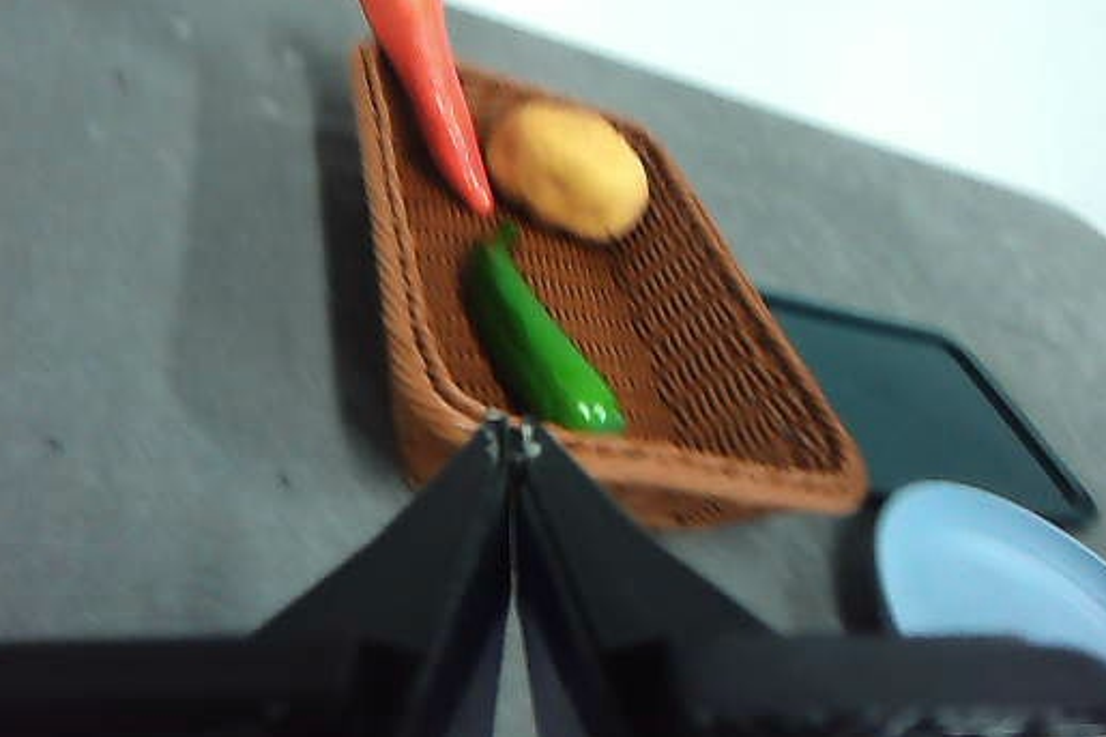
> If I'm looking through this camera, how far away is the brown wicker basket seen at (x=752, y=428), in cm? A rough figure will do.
41 cm
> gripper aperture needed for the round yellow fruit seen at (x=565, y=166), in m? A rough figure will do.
0.07 m
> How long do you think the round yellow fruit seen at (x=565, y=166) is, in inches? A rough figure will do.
4 in
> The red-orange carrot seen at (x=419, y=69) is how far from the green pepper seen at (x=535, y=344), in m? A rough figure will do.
0.17 m
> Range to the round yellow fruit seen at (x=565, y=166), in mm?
501 mm
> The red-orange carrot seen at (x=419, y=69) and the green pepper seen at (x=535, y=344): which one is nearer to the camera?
the green pepper
